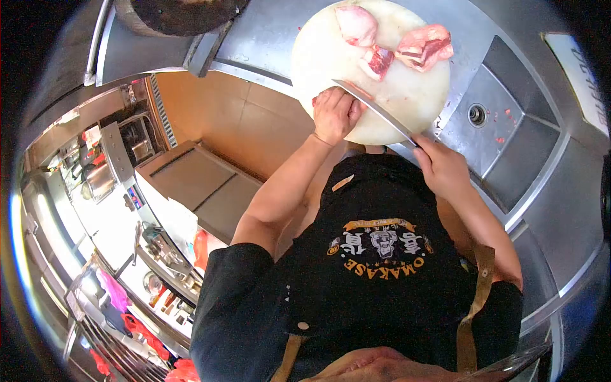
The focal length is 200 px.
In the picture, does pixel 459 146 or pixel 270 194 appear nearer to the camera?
pixel 270 194

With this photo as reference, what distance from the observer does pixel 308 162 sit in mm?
398

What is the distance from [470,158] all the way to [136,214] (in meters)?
3.381

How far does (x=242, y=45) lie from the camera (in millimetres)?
437

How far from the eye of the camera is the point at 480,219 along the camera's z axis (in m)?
0.250

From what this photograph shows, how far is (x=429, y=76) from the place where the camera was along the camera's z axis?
337mm

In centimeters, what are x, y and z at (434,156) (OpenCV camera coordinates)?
(20.3, -7.4, 29.0)

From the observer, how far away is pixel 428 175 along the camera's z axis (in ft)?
0.990

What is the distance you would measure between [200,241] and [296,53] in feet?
3.590

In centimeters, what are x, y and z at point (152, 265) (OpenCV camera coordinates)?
(-98.1, 39.9, 80.2)

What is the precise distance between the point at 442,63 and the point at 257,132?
138.8 cm

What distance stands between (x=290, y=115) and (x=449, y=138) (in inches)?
40.00

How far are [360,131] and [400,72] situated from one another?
184mm

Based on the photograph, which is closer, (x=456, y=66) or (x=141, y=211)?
(x=456, y=66)

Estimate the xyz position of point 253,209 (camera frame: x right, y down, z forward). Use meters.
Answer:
(-0.120, 0.020, 0.355)

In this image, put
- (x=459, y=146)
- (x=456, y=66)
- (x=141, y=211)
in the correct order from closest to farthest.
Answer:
(x=456, y=66), (x=459, y=146), (x=141, y=211)

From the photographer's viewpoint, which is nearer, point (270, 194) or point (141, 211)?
point (270, 194)

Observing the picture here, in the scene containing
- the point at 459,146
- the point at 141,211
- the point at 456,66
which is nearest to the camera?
the point at 456,66

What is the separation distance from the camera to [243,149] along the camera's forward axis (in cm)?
156.4

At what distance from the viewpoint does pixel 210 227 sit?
1258 mm

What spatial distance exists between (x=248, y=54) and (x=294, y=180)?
441 mm

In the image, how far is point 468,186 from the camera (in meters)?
0.261

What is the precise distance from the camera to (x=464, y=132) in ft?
2.048
